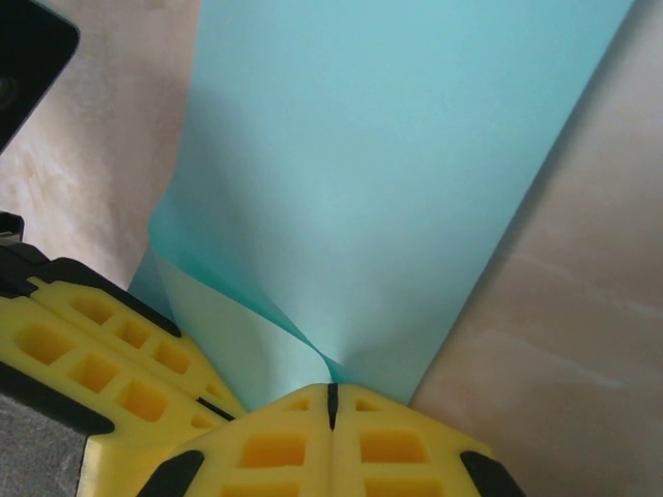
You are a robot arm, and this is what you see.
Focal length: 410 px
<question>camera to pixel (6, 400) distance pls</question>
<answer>I'd say 7.0 cm.</answer>
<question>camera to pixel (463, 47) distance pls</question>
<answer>I'd say 6.7 cm.</answer>
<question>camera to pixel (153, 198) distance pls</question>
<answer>I'd say 13.7 cm.</answer>
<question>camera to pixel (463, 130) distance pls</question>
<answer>I'd say 6.9 cm.</answer>
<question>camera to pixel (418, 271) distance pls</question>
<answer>I'd say 7.9 cm.</answer>
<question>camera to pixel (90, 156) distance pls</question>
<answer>I'd say 16.3 cm.</answer>
